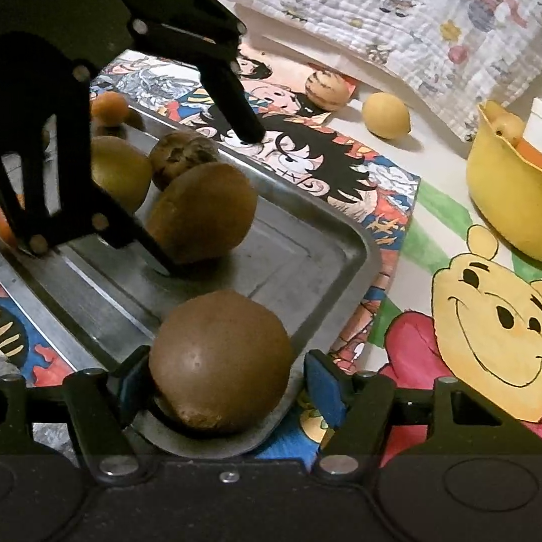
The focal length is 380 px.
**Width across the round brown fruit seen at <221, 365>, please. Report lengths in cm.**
~4.9 centimetres

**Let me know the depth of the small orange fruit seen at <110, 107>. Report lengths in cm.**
~30.8 centimetres

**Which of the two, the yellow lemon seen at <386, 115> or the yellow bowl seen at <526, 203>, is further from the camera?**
the yellow lemon

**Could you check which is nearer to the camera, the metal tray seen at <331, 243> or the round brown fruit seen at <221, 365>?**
the round brown fruit

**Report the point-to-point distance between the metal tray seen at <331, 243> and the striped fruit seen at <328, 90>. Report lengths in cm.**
~24.5 centimetres

